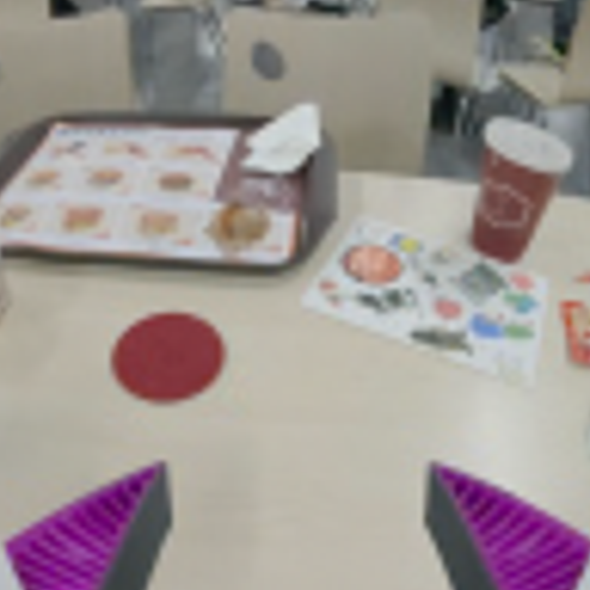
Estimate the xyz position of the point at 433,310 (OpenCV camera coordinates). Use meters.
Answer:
(0.123, 0.014, 0.469)

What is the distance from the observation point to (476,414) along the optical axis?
39.0 centimetres

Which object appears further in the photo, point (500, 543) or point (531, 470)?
point (531, 470)

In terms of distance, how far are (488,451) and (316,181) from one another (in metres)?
0.325

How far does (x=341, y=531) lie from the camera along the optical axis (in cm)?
32.2

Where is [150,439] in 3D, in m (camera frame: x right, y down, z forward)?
(-0.102, 0.103, 0.363)

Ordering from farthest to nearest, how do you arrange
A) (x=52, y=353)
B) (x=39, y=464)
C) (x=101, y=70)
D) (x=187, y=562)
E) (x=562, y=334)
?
(x=101, y=70) → (x=562, y=334) → (x=52, y=353) → (x=39, y=464) → (x=187, y=562)

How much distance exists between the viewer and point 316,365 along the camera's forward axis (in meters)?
0.420

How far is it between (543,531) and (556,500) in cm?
28.2

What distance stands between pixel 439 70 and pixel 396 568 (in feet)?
5.342

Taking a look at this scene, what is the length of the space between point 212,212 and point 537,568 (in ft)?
1.619

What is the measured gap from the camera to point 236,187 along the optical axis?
57.9 centimetres

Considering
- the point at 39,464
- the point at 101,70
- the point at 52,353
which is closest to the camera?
the point at 39,464

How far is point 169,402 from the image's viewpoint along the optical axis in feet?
1.269

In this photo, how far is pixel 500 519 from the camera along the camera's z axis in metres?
0.113

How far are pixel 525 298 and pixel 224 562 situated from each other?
0.361 metres

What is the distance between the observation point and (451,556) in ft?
0.382

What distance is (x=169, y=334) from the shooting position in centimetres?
43.4

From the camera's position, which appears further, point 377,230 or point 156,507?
point 377,230

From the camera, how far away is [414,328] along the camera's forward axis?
0.452m

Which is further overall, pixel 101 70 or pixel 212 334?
pixel 101 70

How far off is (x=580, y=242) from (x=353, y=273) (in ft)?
0.928

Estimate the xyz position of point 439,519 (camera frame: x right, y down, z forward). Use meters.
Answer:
(0.038, 0.059, 0.129)
